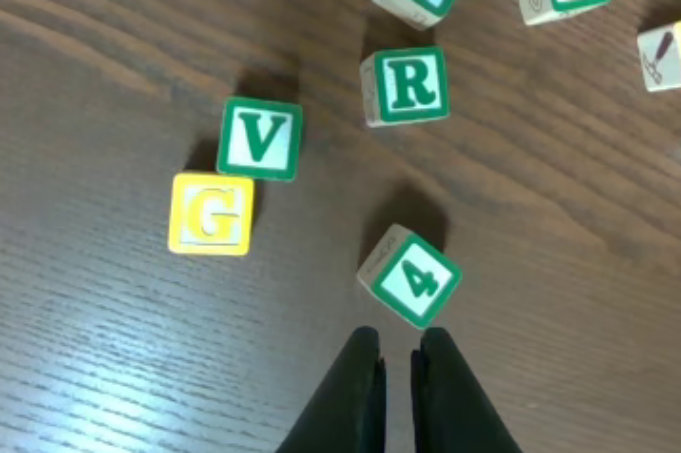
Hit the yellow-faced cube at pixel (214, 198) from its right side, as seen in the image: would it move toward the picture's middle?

no

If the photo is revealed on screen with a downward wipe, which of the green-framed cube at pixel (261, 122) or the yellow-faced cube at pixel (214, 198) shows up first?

the green-framed cube

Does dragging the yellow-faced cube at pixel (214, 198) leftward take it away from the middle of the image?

yes

